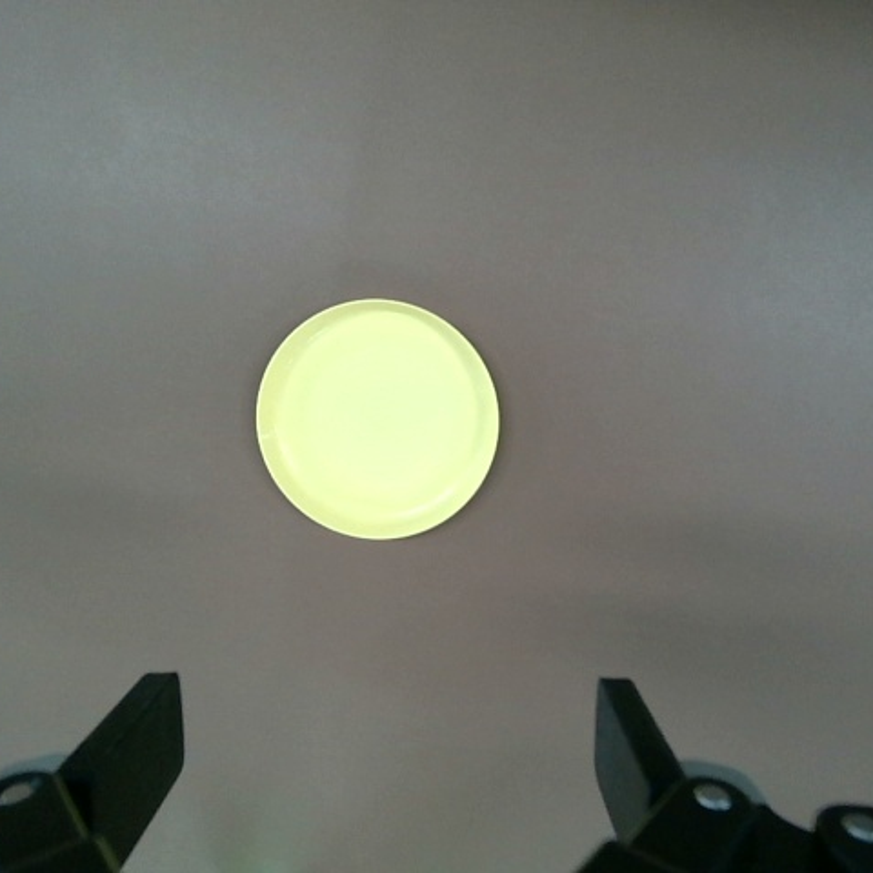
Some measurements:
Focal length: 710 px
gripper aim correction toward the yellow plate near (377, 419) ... Left: 37 mm, then up: 30 mm
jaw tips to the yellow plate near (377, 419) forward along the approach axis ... 392 mm
